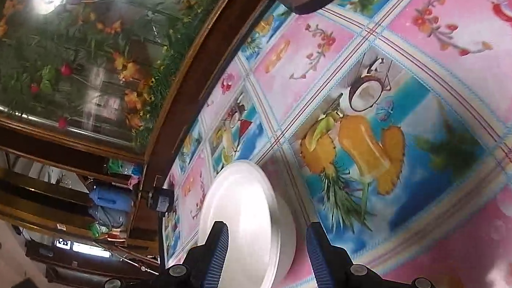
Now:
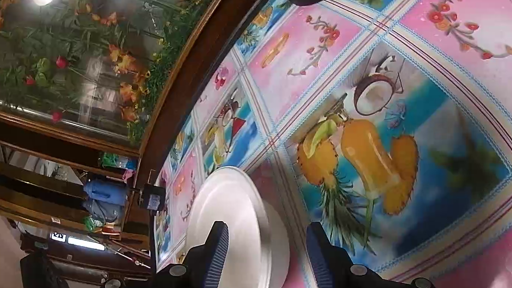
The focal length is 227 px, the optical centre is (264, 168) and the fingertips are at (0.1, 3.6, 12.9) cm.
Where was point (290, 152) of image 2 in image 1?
[294, 148]
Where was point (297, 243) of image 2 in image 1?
[302, 227]
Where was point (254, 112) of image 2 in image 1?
[260, 113]
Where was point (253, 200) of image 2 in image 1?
[264, 188]
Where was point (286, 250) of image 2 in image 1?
[293, 235]
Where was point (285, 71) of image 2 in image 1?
[288, 76]
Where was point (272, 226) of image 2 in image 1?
[280, 212]
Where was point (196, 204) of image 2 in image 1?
[208, 200]
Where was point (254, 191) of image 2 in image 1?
[264, 180]
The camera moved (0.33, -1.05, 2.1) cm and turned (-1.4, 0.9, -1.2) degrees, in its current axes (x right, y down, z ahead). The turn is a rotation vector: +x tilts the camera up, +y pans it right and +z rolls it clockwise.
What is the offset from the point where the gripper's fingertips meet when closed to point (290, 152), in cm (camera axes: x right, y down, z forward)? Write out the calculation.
Same point in image 1: (294, 148)
Lens distortion: small
With the camera's turn undone = (294, 148) rotated by (1.4, -0.9, 1.2) degrees = (291, 143)
Parallax in y = 143 - 152 = -9 px, too small to triangulate
Depth ≈ 18.6 cm
Right of the camera = (x - centre x) · depth / focal length = (290 - 264) · 18.6 / 227 = 2.1 cm
Down from the camera = (y - centre y) · depth / focal length = (152 - 168) · 18.6 / 227 = -1.3 cm
Offset = (right, down, depth) - fingertips = (2.1, -1.3, 18.6) - (0.1, 3.6, 12.9) = (2.0, -4.9, 5.7) cm
Would closing now pinch that exact spot? no
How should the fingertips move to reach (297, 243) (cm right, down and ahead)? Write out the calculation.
Same point in image 1: (302, 227)
Lens distortion: small
With the camera's turn undone = (302, 227) rotated by (1.4, -0.9, 1.2) degrees = (297, 222)
Parallax in y = 222 - 243 = -21 px
Pixels from centre = 222 - 168 = 54 px
Depth = (focal length · move down - pixels from centre · move ahead) / parallax = (227 · (-1.05) - 54 · 2.1) / (-21) = (-238.35 - 113.4) / (-21) = -351.75 / (-21) = 16.8 cm
Right of the camera ≈ 2.5 cm
Down from the camera ≈ 5.8 cm
Offset = (right, down, depth) - fingertips = (2.5, 5.8, 16.8) - (0.1, 3.6, 12.9) = (2.4, 2.2, 3.9) cm
Would closing now pinch that exact spot? no
